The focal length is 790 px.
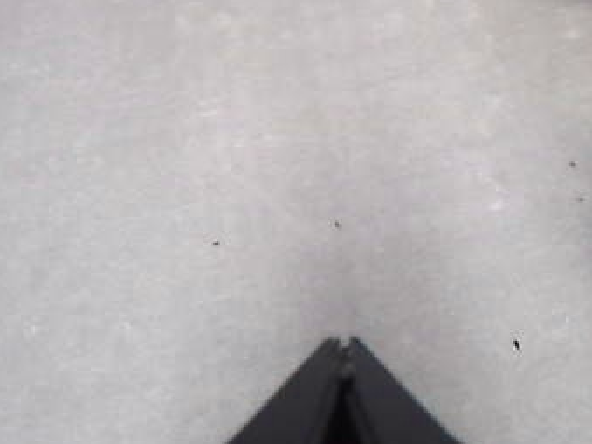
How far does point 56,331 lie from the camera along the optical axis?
454mm

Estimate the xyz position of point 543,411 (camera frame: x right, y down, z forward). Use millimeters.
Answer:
(123, 94, 391)

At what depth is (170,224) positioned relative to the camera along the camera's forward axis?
481 millimetres

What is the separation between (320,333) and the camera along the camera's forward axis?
1.413ft

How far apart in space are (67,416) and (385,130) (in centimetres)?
24.7

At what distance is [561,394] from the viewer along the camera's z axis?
0.39 metres

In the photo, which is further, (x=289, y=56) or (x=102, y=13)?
(x=102, y=13)

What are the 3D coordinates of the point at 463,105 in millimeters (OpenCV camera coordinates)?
(107, -74, 497)

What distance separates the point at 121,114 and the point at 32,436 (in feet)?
0.70

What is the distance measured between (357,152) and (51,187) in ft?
0.63

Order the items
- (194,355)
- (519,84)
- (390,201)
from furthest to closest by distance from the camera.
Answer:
1. (519,84)
2. (390,201)
3. (194,355)

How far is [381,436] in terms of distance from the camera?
9.5 cm

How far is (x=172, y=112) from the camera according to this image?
1.729 feet

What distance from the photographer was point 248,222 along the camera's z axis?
0.47 m

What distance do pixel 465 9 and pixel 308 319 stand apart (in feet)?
0.82

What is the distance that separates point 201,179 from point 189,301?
0.08 m

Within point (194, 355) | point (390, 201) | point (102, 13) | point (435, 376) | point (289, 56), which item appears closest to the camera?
point (435, 376)

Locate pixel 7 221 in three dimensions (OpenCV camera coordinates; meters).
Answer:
(-0.176, -0.001, 0.498)

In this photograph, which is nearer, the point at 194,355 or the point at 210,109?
the point at 194,355

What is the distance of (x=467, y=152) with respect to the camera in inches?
18.84

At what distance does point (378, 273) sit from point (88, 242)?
0.574ft

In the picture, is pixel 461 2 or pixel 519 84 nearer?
pixel 519 84

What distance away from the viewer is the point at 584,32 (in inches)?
20.27
